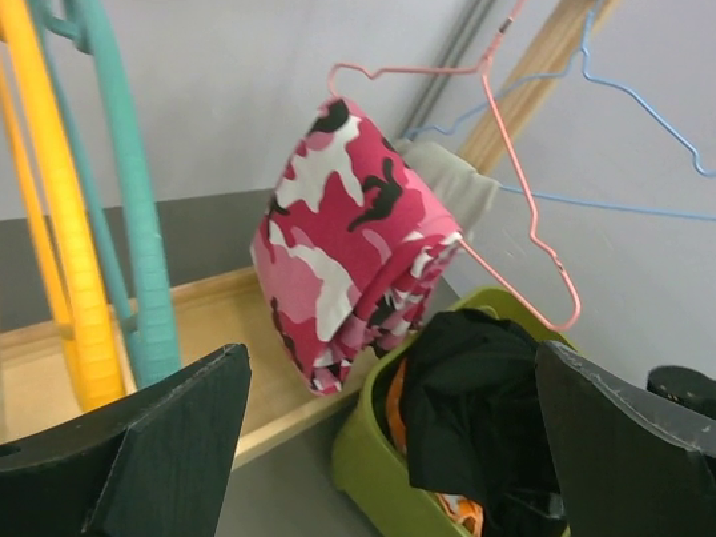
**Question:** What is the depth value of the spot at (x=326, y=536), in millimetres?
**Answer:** I'd estimate 601 millimetres.

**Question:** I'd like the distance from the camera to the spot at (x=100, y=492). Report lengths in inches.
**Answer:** Depth: 3.0 inches.

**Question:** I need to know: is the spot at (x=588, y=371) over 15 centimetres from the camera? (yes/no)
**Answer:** No

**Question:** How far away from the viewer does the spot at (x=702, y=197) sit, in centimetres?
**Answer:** Roughly 71.2 centimetres.

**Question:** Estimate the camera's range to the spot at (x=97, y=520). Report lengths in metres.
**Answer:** Looks like 0.075 metres.

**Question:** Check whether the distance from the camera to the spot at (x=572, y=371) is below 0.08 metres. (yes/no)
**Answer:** No

